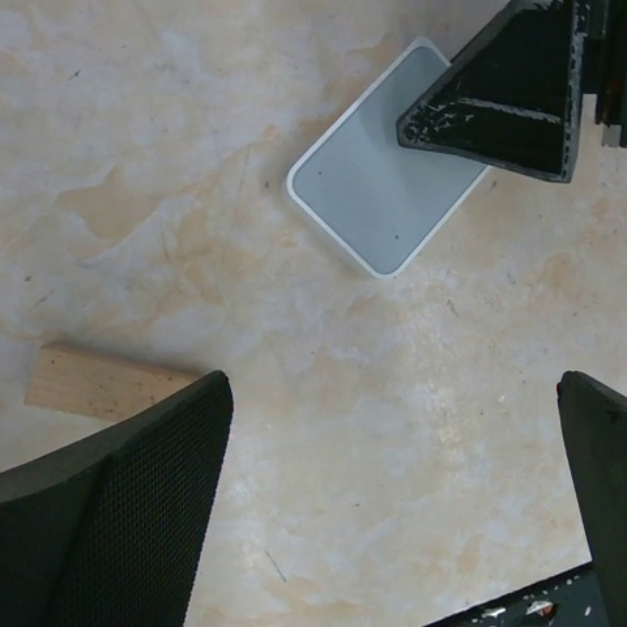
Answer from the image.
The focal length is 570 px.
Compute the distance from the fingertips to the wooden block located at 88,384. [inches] 6.1 inches
